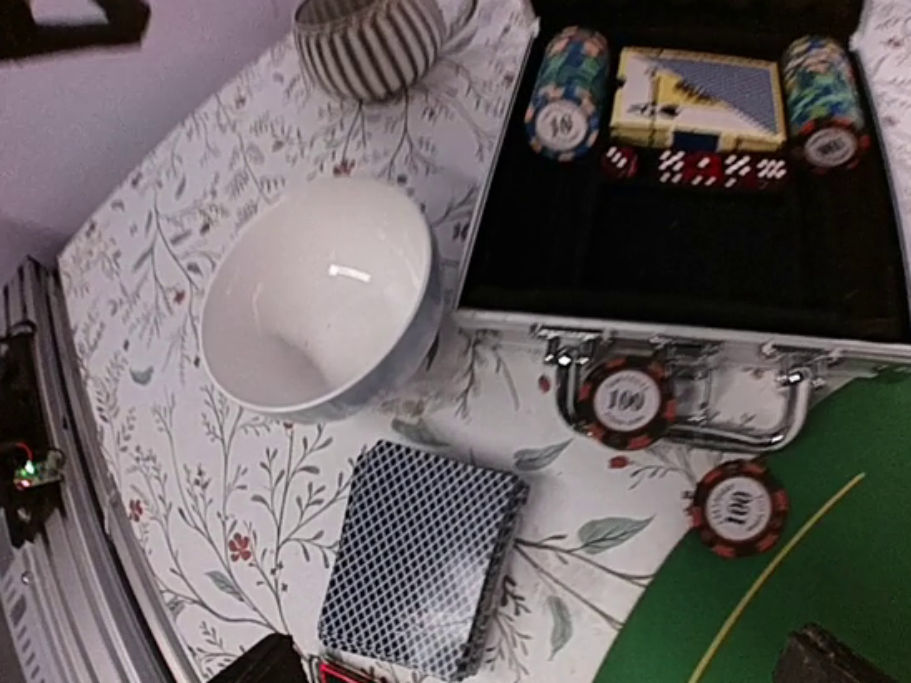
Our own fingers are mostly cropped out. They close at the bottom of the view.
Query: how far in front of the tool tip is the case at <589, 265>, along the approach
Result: 191 millimetres.
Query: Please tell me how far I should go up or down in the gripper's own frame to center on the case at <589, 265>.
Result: 25 millimetres up.
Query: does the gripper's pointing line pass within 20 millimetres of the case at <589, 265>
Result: No.
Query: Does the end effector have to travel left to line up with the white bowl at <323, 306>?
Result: Yes.
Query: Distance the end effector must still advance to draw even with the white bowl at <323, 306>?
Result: 209 millimetres.
